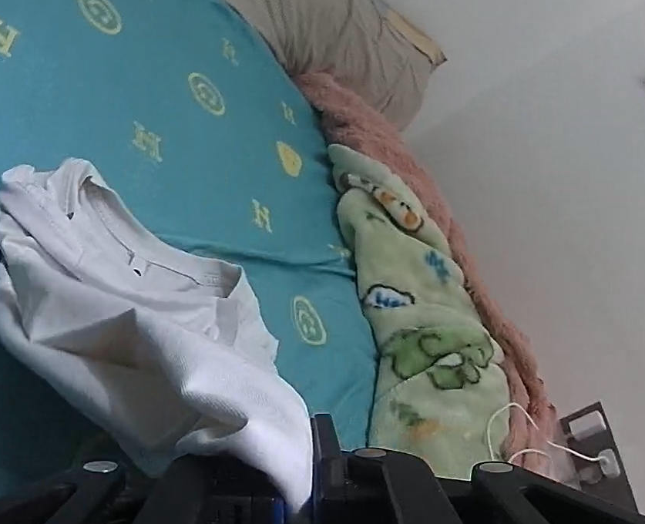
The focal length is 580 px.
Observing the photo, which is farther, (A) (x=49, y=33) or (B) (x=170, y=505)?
(A) (x=49, y=33)

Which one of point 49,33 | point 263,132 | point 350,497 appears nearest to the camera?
point 350,497

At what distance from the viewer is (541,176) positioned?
131.7 centimetres

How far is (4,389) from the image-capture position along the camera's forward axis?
1.014ft

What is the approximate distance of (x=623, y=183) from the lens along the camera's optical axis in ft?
3.787

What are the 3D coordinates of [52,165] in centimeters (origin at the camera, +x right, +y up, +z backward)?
(-23.1, 8.5, -45.1)

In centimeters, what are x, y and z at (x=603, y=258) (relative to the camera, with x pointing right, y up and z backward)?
(58.5, 1.2, -109.7)

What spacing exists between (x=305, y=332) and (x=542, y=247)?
709 millimetres

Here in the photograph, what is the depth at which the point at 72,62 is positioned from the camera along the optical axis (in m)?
0.551

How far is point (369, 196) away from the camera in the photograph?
0.997 m

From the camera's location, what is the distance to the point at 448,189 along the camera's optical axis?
1.496m

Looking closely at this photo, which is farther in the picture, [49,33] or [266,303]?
[266,303]

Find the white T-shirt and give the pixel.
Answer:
[139, 338]

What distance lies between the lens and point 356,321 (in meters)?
0.855

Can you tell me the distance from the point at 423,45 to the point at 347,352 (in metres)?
0.915

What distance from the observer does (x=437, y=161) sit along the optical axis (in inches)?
62.08

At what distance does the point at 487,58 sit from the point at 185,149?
44.40 inches

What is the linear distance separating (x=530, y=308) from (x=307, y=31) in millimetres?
740
